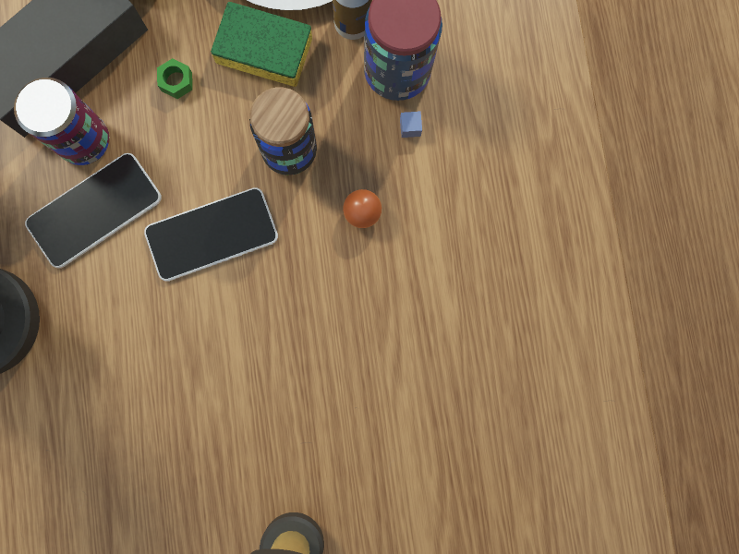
pixel 400,36 distance from viewpoint = 0.819m
range to the ball at 362,209 = 0.898m
camera-to-sponge at 261,43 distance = 0.933m
the ball at 362,209 / pixel 400,36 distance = 0.196m
larger camera distance pixel 36,116 or the nut at 171,69 = The nut at 171,69
